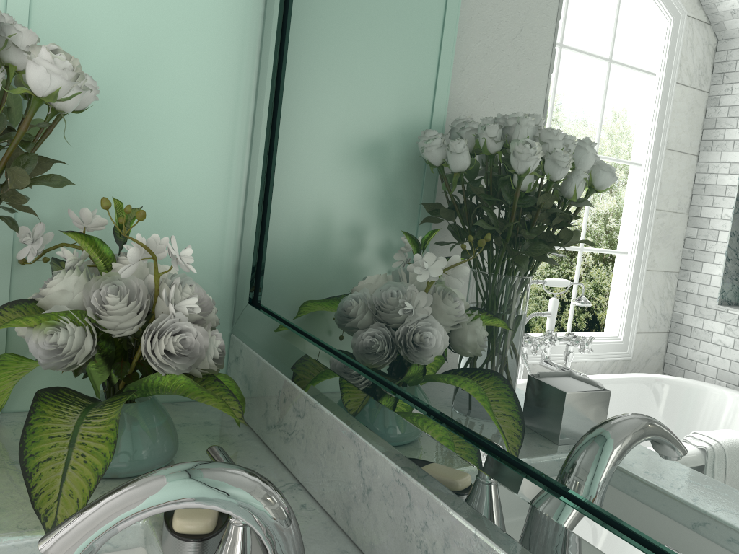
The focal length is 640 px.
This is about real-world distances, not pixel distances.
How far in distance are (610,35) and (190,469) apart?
488mm

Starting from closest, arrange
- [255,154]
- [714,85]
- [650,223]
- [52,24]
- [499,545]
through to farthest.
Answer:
[714,85]
[650,223]
[499,545]
[52,24]
[255,154]

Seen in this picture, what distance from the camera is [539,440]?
1.85 feet

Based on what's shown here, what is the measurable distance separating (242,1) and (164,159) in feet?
1.07

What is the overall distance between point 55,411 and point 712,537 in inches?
28.3

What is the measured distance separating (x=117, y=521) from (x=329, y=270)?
0.50 metres

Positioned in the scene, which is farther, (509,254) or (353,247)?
(353,247)

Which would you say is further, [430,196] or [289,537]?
[430,196]

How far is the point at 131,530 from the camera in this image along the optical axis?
2.63 feet

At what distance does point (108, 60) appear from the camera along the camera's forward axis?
1.08m

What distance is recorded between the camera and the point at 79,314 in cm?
84

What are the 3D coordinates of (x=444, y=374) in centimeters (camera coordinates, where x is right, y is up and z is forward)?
(8, -13, 69)

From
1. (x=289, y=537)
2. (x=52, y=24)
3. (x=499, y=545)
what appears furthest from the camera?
(x=52, y=24)

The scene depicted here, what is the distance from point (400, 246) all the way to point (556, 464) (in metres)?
0.32

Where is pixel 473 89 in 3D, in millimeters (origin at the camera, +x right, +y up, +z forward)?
(109, 168, 671)

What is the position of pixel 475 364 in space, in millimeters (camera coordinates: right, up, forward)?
(107, -115, 642)

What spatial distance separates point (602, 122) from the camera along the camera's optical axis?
0.52 meters

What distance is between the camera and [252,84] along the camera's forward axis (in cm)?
121

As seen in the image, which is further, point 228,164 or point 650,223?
point 228,164

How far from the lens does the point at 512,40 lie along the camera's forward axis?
62 centimetres

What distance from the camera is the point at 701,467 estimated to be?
0.44 meters

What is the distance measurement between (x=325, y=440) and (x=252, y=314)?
1.13 ft

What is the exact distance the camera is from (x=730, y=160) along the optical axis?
430mm
